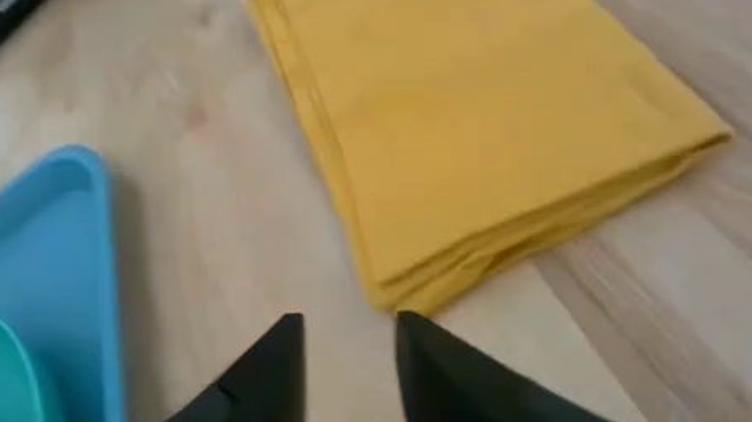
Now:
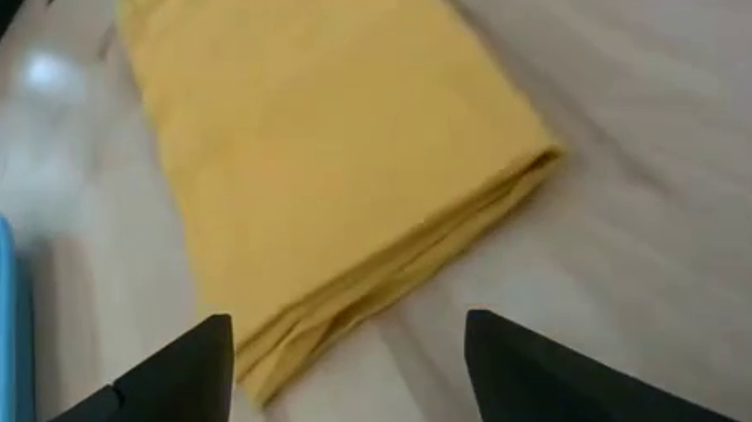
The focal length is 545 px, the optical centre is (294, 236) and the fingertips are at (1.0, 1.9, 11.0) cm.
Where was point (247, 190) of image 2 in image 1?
[405, 145]
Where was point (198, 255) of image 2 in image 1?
[348, 194]
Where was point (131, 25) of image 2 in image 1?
out of view
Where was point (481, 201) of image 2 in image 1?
[651, 170]
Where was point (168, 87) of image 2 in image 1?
[307, 51]
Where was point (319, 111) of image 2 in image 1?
[483, 89]
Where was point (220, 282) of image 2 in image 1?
[372, 220]
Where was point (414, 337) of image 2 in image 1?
[573, 274]
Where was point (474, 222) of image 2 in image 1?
[637, 187]
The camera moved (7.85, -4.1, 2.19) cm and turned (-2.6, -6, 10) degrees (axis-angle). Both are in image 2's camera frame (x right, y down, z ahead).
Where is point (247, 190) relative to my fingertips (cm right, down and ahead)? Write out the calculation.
Match in image 1: (405, 145)
Lens distortion: small
Without the rotation = (405, 145) rotated by (2.6, 6, -10) degrees = (446, 93)
Shift in x = 446 - 247 = 199 px
Pixels from centre = 446 - 294 = 152 px
Depth = (focal length * move right - pixels from centre * move ahead) / shift = (545 * 7.85 - 152 * 2.19) / 199 = (4278.25 - 332.88) / 199 = 3945.37 / 199 = 19.8 cm
Right of the camera = (x - centre x) * depth / focal length = (247 - 294) * 19.8 / 545 = -1.7 cm
Down from the camera = (y - centre y) * depth / focal length = (190 - 236) * 19.8 / 545 = -1.7 cm
From the fingertips = (right, down, depth) - fingertips = (-1.7, -1.7, 19.8) - (1.0, 1.9, 11.0) = (-2.7, -3.6, 8.8) cm
Would closing now pinch that exact spot? no
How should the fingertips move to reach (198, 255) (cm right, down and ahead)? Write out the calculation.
Match in image 1: (348, 194)
Lens distortion: small
Without the rotation = (348, 194) rotated by (2.6, 6, -10) degrees = (396, 154)
Shift in x = 396 - 198 = 198 px
Pixels from centre = 396 - 294 = 102 px
Depth = (focal length * move right - pixels from centre * move ahead) / shift = (545 * 7.85 - 102 * 2.19) / 198 = (4278.25 - 223.38) / 198 = 4054.87 / 198 = 20.5 cm
Right of the camera = (x - centre x) * depth / focal length = (198 - 294) * 20.5 / 545 = -3.6 cm
Down from the camera = (y - centre y) * depth / focal length = (255 - 236) * 20.5 / 545 = 0.7 cm
From the fingertips = (right, down, depth) - fingertips = (-3.6, 0.7, 20.5) - (1.0, 1.9, 11.0) = (-4.6, -1.2, 9.5) cm
Would closing now pinch that exact spot? no
